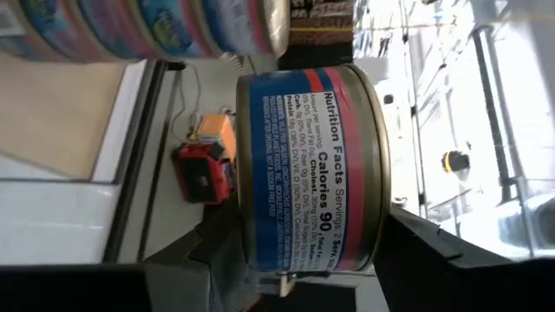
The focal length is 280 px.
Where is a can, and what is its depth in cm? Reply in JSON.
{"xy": [308, 165], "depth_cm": 8.2}
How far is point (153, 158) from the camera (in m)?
2.006
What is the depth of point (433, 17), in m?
3.686
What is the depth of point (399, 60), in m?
4.125
